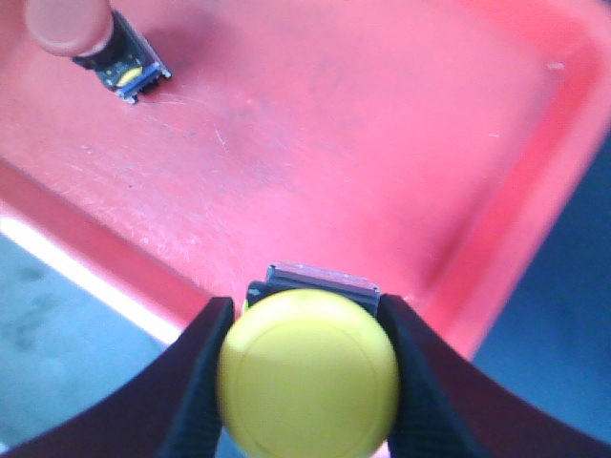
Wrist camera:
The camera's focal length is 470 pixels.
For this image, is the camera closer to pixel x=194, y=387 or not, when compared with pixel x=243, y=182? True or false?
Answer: True
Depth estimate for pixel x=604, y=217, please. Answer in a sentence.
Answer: It's about 26.5 centimeters away.
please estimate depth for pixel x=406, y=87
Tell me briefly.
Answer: 27.4 centimeters or so.
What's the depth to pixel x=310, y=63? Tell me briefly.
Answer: 27.8 centimeters from the camera.
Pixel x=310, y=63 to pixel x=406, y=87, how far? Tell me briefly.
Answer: Around 5.7 centimeters.
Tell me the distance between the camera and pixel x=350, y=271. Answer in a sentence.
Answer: I'd estimate 26.7 centimeters.
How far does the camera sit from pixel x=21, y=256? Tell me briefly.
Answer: 28.1 centimeters or so.
